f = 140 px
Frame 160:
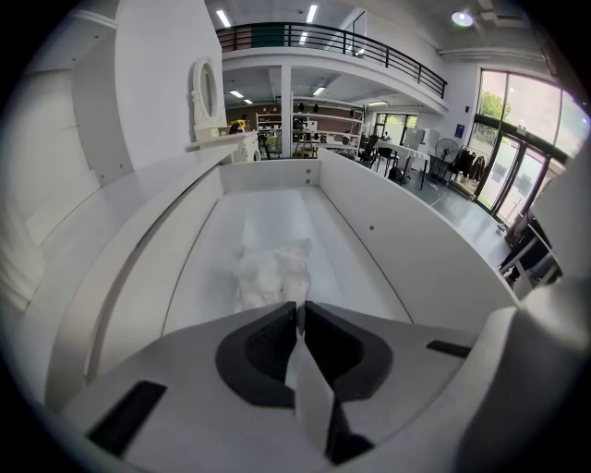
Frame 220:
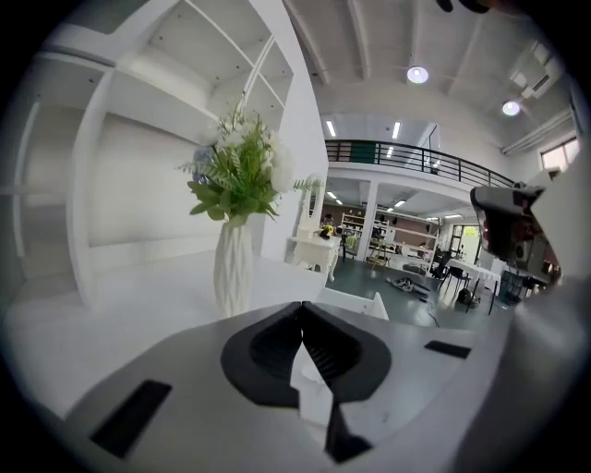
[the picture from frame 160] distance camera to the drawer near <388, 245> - 7 inches
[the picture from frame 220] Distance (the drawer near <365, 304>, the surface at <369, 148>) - 184 inches
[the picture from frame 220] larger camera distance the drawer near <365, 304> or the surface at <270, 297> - The drawer near <365, 304>
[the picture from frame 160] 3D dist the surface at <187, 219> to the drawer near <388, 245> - 12 inches
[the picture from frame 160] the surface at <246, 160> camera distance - 39 inches
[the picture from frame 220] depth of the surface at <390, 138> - 165 inches
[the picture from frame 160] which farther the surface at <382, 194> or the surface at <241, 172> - The surface at <241, 172>
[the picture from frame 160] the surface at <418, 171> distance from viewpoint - 127 inches
